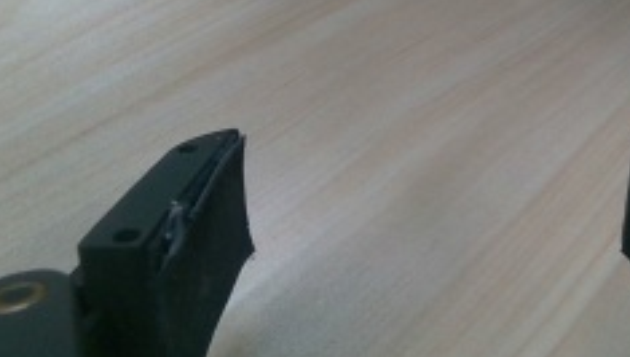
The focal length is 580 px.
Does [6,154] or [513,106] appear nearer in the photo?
[6,154]

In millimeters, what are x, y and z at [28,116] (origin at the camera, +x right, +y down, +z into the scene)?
(-67, -15, 143)

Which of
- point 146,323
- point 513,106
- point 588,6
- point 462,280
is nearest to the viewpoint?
point 146,323

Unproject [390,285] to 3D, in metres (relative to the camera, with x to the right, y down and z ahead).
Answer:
(0.017, 0.024, 0.134)

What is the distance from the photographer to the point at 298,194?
0.143 meters

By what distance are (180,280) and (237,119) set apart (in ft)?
0.281

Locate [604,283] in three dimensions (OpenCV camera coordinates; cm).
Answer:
(7.3, 2.6, 14.2)

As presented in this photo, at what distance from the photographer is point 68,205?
0.438ft

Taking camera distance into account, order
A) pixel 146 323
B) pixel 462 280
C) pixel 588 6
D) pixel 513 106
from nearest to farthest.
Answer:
pixel 146 323, pixel 462 280, pixel 513 106, pixel 588 6

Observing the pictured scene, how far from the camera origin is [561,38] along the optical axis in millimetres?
187

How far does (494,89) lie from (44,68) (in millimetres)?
123

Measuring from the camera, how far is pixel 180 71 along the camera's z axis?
0.156 m

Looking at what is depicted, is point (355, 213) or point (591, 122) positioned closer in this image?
point (355, 213)

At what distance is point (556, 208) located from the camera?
151 mm

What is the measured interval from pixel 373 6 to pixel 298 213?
0.077 metres

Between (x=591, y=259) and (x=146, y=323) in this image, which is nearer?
(x=146, y=323)

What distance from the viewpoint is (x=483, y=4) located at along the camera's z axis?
18.9cm

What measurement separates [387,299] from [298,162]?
0.040m

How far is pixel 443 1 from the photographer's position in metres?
0.186

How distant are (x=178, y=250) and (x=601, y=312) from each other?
11.2cm

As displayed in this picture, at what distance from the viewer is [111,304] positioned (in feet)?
0.216

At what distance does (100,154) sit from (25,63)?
34mm

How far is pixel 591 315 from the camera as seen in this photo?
0.137m
